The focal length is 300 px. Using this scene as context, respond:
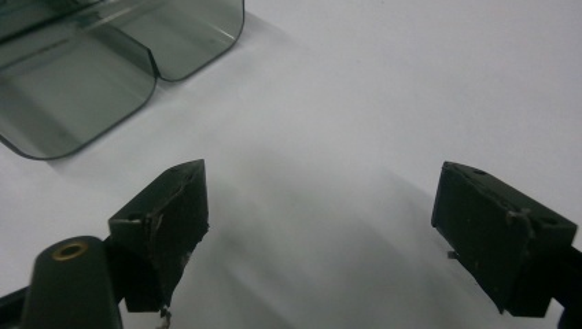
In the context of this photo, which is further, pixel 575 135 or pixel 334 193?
pixel 575 135

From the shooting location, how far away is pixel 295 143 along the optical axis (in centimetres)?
13.8

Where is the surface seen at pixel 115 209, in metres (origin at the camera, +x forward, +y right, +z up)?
(0.114, -0.067, -0.017)

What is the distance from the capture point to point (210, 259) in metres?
0.107

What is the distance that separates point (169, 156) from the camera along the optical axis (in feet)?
0.422

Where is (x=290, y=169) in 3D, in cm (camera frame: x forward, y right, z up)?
(13.1, 0.0, -0.2)

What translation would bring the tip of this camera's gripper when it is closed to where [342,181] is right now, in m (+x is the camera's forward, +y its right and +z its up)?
(0.017, 0.014, -0.001)

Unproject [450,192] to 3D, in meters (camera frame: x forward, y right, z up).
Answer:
(0.087, 0.047, -0.008)

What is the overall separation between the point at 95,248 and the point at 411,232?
10.7 centimetres

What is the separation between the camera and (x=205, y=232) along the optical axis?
10.9 centimetres

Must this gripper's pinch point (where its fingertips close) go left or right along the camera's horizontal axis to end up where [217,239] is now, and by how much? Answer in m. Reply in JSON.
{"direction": "left", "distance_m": 0.036}

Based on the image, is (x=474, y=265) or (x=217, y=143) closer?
(x=474, y=265)

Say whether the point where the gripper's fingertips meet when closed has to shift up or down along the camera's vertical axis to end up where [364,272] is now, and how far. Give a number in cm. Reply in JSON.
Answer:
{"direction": "down", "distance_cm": 3.3}

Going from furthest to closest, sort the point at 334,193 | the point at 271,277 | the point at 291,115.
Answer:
the point at 291,115 → the point at 334,193 → the point at 271,277

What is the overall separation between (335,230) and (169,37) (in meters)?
0.139

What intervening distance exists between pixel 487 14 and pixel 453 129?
0.429 ft

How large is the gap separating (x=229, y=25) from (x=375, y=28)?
0.310ft

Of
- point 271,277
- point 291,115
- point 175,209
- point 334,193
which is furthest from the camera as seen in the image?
point 291,115

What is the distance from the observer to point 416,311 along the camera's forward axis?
10.4 cm

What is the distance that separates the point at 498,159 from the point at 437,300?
0.081 m

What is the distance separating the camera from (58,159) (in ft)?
0.405

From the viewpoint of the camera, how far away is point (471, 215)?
78 mm

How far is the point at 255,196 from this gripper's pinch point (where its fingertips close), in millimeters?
26

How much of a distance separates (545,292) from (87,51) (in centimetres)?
20.7

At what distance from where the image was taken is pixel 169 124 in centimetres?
13.8

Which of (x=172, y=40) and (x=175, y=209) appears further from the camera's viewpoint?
(x=172, y=40)

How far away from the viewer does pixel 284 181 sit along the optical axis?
12.7 cm
